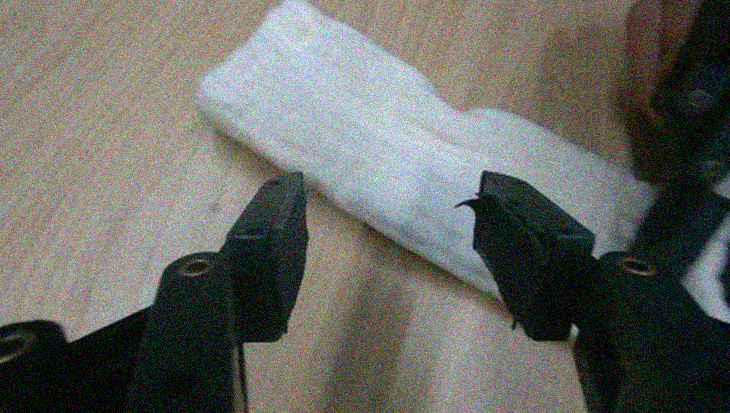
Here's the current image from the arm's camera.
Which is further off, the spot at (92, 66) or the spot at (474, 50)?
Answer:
spot at (474, 50)
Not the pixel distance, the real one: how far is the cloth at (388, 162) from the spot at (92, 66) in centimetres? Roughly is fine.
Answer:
14
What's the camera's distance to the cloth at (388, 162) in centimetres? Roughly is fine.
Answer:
15
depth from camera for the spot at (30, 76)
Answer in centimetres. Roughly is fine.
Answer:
16
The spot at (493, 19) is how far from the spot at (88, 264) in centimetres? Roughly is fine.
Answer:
22
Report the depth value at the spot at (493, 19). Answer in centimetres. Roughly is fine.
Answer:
20
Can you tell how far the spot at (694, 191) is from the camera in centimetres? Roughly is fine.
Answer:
12
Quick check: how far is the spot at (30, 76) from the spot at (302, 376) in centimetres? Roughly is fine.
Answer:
17
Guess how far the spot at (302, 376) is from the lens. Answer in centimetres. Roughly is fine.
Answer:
12
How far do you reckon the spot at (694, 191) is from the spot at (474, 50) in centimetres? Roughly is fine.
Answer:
12
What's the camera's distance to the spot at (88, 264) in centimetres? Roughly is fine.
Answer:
13
